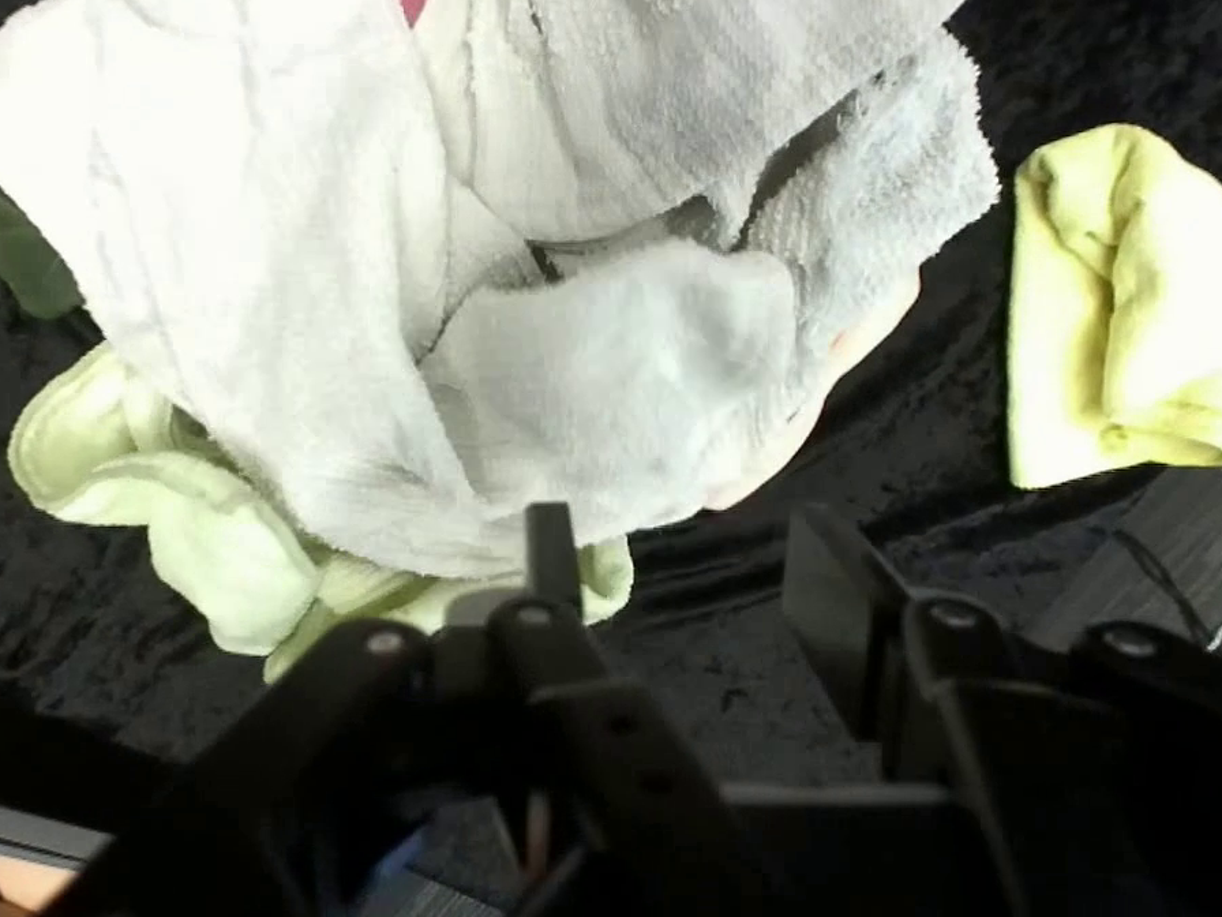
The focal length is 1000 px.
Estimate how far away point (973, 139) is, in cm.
30.8
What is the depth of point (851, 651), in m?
0.14
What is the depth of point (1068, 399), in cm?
48.2
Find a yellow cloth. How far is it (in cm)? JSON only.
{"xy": [1164, 284], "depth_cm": 43.2}
